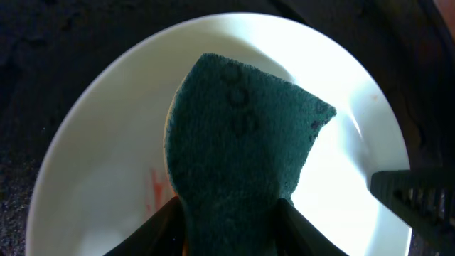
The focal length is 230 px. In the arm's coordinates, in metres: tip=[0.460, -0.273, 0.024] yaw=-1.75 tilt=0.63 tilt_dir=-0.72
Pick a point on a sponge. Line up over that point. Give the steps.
Sponge: pixel (242, 142)
Where the gripper would land: (227, 210)
Offset right in the picture ≈ 0.000 m
Offset up in the picture ≈ 0.027 m
Picture right, in the arm's axes = (cos(yaw), sin(yaw)) = (cos(-1.75), sin(-1.75)) = (-0.178, -0.984)
Picture up, in the arm's axes = (-sin(yaw), cos(yaw)) = (0.984, -0.178)
Move = offset right × picture right + offset up × picture up = 0.000 × (-0.178, -0.984) + 0.027 × (0.984, -0.178) = (0.027, -0.005) m
New position = tip + move = (0.460, -0.273) + (0.027, -0.005) = (0.487, -0.278) m
Distance to move = √(0.027² + (-0.005)²) = 0.027 m
Lined up before the move (within 0.02 m)? 0.027 ≥ 0.02, so no
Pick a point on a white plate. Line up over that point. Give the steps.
White plate: pixel (92, 163)
Where the gripper would land: (227, 210)
Offset right in the picture ≈ -0.054 m
Offset up in the picture ≈ 0.018 m
Picture right, in the arm's axes = (cos(yaw), sin(yaw)) = (cos(-1.75), sin(-1.75)) = (-0.178, -0.984)
Picture up, in the arm's axes = (-sin(yaw), cos(yaw)) = (0.984, -0.178)
Move = offset right × picture right + offset up × picture up = -0.054 × (-0.178, -0.984) + 0.018 × (0.984, -0.178) = (0.027, 0.050) m
New position = tip + move = (0.460, -0.273) + (0.027, 0.050) = (0.487, -0.223) m
Distance to move = √(0.027² + 0.050²) = 0.057 m
Lined up before the move (within 0.02 m)? 0.057 ≥ 0.02, so no
